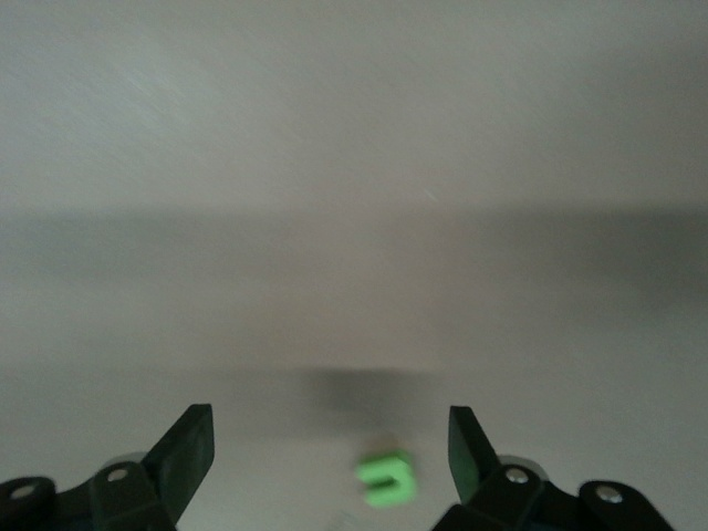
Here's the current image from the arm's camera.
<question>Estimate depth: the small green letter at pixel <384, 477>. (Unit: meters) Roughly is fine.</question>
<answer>0.20</answer>
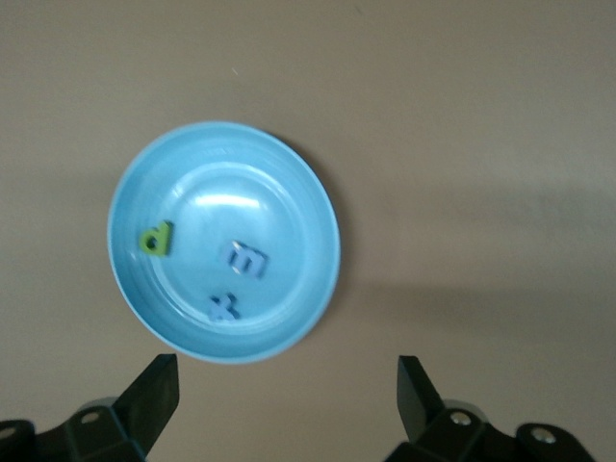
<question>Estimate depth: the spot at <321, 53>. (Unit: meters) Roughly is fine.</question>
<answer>0.30</answer>
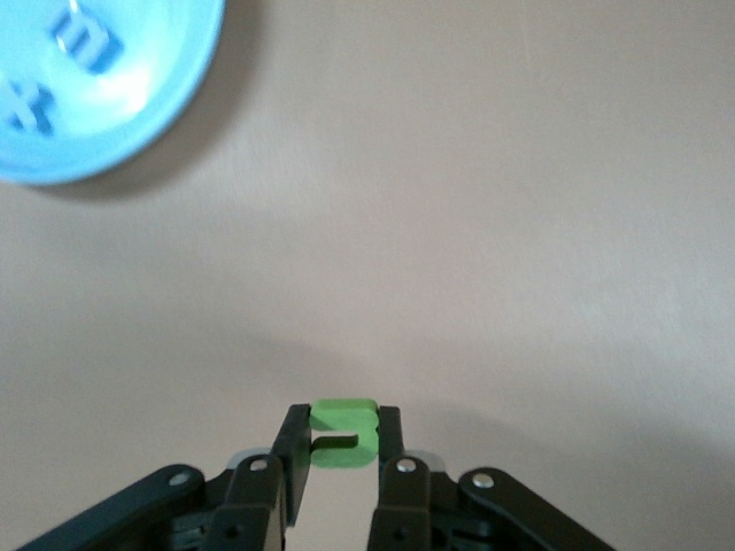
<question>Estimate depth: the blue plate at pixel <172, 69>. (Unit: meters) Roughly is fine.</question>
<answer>0.23</answer>
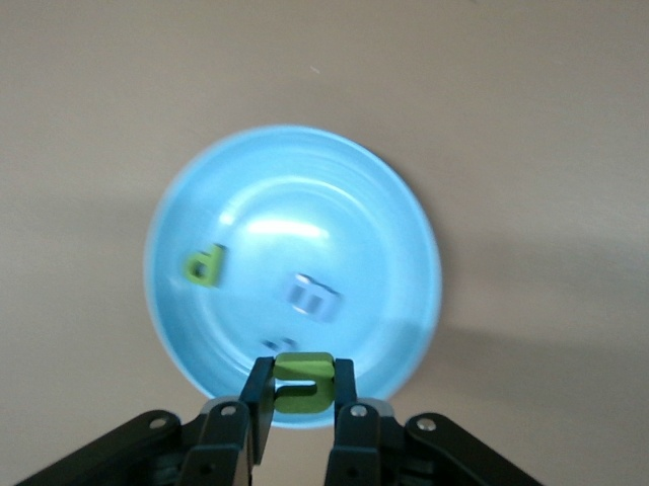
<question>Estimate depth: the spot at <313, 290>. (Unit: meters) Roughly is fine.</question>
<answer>0.27</answer>
